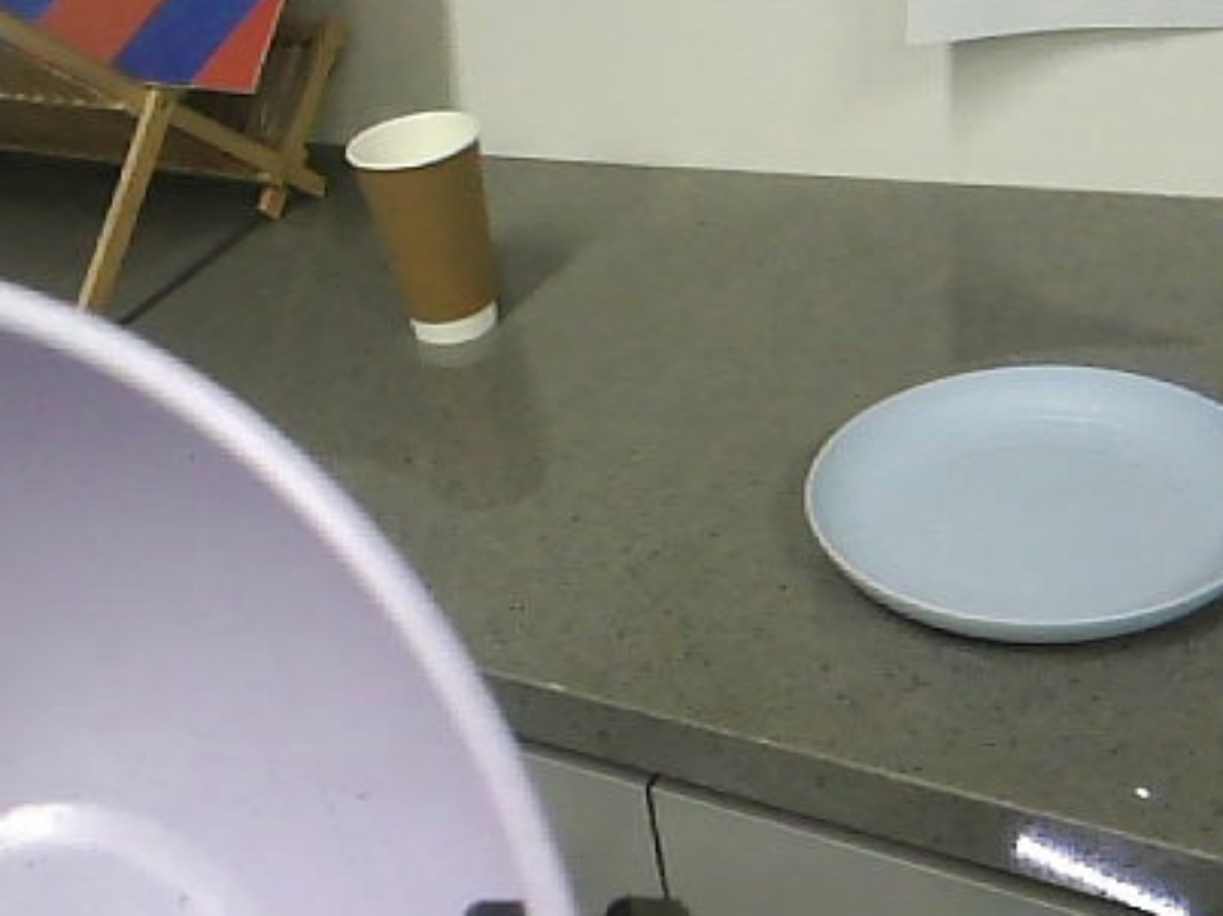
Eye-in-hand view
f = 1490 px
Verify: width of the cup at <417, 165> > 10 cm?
Nope.
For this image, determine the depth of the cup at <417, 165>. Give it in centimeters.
It's roughly 95.4 cm from the lens.
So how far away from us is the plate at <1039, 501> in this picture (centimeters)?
I'd say 78.5 cm.
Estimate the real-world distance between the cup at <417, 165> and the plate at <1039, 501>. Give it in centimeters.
Straight line: 44.7 cm.
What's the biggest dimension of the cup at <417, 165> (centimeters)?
close to 15.2 cm
